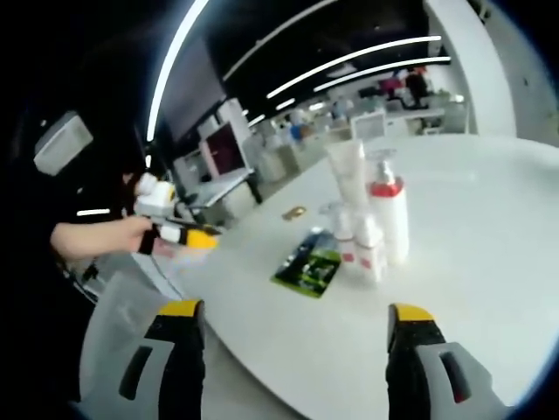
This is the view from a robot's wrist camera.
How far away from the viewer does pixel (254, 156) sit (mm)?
3742
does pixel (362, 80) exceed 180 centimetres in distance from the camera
yes
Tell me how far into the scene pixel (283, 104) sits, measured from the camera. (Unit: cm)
394.8
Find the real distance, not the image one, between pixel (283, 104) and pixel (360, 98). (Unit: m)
1.860
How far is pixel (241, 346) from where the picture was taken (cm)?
22.0
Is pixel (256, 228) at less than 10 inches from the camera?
no
